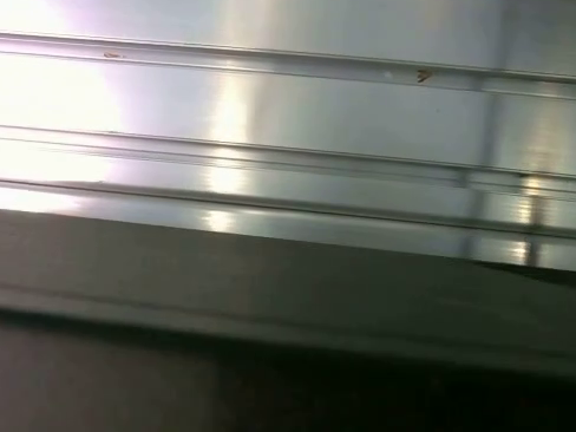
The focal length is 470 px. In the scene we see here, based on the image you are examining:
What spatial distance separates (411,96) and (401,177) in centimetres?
3.6

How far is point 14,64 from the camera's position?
222 mm

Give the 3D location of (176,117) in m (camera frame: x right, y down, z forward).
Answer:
(-0.050, -0.044, 0.215)

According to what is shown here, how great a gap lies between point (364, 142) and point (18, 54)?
16.2cm

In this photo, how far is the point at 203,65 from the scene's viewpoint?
0.21m

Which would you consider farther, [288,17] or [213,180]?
[213,180]

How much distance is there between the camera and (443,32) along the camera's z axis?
19.4cm

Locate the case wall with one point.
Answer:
(289, 307)

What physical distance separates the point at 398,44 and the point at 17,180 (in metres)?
0.19

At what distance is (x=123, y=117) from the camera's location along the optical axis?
0.22 m

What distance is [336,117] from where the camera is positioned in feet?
0.68

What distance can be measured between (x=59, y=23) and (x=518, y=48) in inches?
7.72

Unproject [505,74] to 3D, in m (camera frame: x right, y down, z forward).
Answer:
(0.091, -0.059, 0.192)

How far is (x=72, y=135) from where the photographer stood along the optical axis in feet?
0.73

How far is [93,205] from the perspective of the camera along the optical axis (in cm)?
22.7

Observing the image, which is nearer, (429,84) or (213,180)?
(429,84)

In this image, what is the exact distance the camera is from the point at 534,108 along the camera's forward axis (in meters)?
0.20
